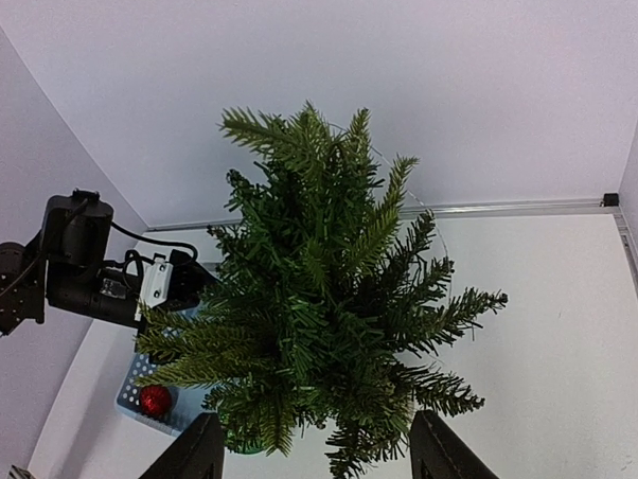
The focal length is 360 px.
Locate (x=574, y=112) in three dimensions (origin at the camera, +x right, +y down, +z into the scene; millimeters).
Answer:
(399, -200, 449)

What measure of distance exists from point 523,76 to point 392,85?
0.199 m

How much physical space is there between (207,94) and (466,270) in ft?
1.757

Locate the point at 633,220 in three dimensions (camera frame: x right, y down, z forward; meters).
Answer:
(0.548, -0.035, 0.471)

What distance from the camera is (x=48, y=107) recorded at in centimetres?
66.7

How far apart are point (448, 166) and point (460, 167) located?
0.021 meters

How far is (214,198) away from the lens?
0.819 meters

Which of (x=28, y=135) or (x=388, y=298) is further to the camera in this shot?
(x=28, y=135)

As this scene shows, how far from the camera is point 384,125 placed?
0.572 metres

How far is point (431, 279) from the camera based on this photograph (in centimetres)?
23.2

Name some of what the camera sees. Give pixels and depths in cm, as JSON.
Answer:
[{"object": "tree", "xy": [326, 309], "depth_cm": 21.3}, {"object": "red ball", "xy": [156, 402], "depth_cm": 51.0}]

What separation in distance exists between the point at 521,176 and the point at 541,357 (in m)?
0.319

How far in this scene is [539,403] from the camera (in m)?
0.375

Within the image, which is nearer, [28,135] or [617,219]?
[617,219]

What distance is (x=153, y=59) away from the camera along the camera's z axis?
0.554 metres

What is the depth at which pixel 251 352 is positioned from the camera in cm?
20.9

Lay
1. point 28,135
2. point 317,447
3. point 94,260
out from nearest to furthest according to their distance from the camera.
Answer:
1. point 94,260
2. point 317,447
3. point 28,135

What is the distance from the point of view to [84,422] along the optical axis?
1.875 feet
